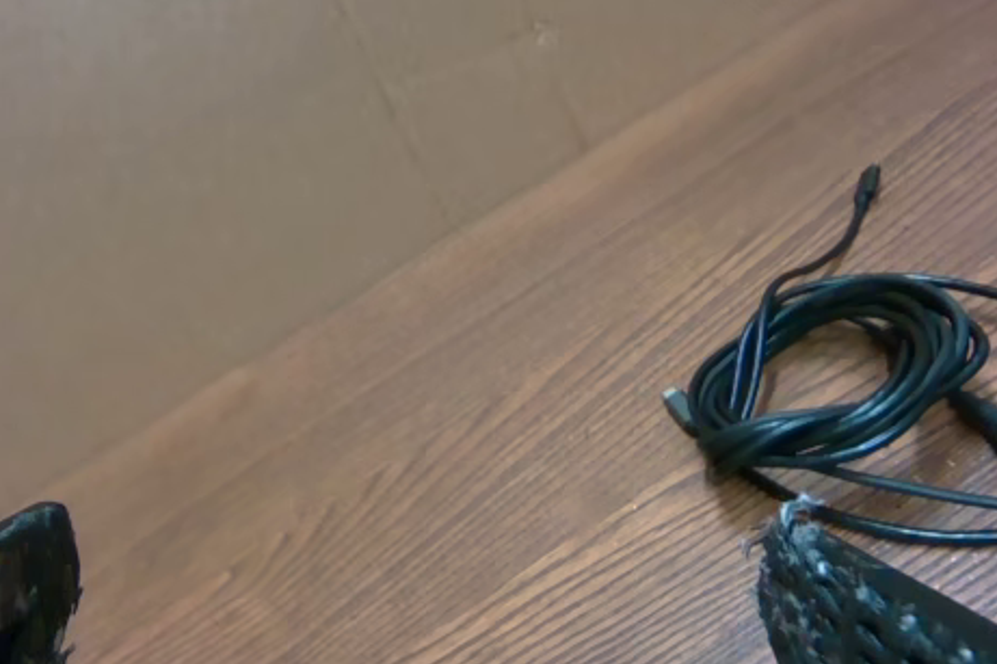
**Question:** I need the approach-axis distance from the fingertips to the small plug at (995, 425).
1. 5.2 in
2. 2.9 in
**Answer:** 1. 5.2 in

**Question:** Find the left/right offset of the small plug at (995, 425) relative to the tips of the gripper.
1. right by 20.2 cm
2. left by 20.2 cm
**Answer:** 1. right by 20.2 cm

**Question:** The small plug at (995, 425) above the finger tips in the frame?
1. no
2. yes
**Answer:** 2. yes

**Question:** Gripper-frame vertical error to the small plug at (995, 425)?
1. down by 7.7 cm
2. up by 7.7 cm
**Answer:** 1. down by 7.7 cm

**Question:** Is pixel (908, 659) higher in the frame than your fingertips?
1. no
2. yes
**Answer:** 1. no

